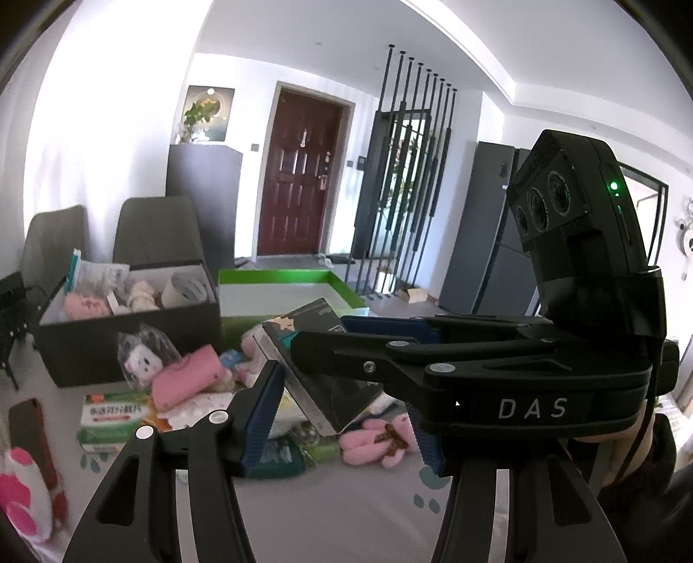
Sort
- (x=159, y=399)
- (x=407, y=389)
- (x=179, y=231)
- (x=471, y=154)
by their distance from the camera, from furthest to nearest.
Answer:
(x=471, y=154) > (x=179, y=231) > (x=159, y=399) > (x=407, y=389)

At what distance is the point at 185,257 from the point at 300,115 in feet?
7.947

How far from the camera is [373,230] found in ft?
8.766

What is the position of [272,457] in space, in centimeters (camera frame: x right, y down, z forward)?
(-7.6, 17.3, 24.4)

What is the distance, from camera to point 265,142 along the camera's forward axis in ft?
7.827

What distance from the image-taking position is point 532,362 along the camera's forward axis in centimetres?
6.0

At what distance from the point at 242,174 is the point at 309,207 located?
101.6cm

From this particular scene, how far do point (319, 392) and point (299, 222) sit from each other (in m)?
3.295

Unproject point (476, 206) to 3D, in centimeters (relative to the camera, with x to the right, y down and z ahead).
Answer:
(119.3, -80.6, 210.0)

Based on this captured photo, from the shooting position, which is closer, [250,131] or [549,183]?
[549,183]

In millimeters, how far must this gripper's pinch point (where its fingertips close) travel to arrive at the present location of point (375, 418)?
243

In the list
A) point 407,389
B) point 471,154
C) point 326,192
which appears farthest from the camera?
point 326,192

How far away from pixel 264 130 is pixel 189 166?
67.02 inches

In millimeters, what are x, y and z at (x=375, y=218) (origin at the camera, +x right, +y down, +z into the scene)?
(331, -801, 2658)

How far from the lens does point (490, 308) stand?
6.954 ft

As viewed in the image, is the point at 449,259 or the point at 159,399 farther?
the point at 449,259

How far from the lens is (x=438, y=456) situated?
0.060 meters

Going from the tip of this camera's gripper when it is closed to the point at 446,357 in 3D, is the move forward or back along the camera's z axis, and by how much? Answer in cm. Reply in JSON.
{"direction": "back", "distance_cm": 5.6}

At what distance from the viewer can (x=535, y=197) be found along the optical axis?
0.092 metres

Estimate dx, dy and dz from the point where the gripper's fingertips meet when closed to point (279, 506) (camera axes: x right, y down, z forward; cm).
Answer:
(-6.6, 18.3, 7.8)

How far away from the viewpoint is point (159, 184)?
37.97 inches

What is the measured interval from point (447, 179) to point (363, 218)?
4.239 feet

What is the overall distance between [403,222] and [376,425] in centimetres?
249.1

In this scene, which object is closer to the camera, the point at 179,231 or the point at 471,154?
the point at 179,231

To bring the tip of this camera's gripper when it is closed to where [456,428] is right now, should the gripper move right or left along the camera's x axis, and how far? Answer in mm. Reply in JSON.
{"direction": "right", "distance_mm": 27}

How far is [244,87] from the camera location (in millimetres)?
1939

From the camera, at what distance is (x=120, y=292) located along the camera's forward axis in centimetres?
37.8
